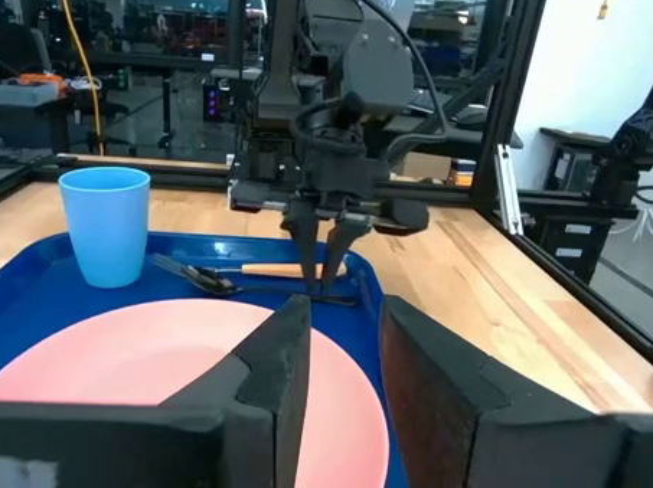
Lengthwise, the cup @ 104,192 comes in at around five inches.
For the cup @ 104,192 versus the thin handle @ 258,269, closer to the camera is the cup.
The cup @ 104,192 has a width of three inches.
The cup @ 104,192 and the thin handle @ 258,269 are seven inches apart.
